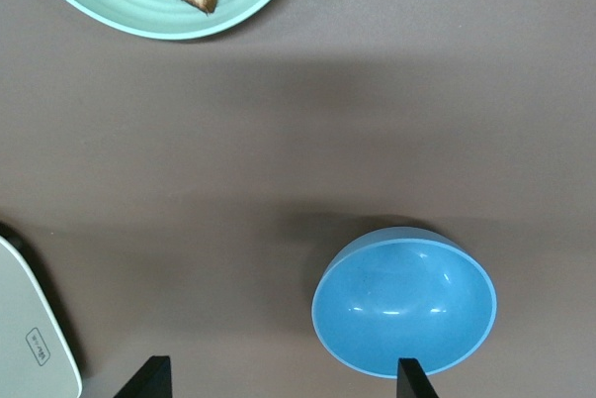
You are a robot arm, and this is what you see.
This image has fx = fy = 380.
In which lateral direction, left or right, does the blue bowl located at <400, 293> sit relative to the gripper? right
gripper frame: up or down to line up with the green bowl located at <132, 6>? up
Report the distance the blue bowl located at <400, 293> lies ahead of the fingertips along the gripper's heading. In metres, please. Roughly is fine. ~0.17 m
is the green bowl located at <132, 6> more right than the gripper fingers no
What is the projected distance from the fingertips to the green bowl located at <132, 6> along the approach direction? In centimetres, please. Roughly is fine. ~9 cm
